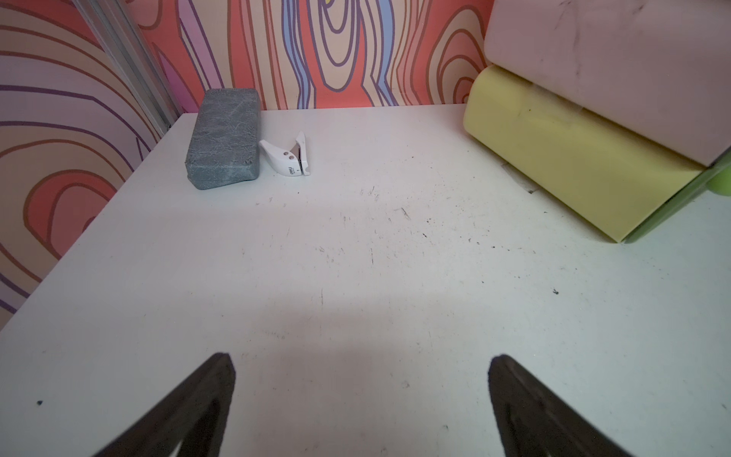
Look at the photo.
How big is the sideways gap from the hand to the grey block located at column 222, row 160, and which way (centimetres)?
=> Left 14.7 cm.
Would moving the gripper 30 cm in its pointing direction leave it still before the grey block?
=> No.
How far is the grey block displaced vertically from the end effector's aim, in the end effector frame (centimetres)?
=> Up 2.5 cm.
